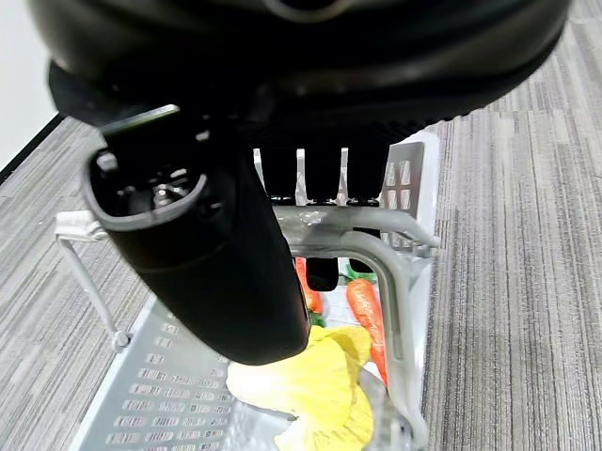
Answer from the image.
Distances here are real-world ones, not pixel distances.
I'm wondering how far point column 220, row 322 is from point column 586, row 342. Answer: Looks like 69.8 centimetres.
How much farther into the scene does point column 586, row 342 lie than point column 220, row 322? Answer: 42.5 centimetres more distance.
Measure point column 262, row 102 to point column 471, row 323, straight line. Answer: That's roughly 65.5 centimetres.
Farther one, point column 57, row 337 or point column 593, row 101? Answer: Point column 57, row 337 is more distant.
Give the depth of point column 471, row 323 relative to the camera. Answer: About 56.7 centimetres.
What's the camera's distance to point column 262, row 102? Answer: It's roughly 5.0 centimetres from the lens.
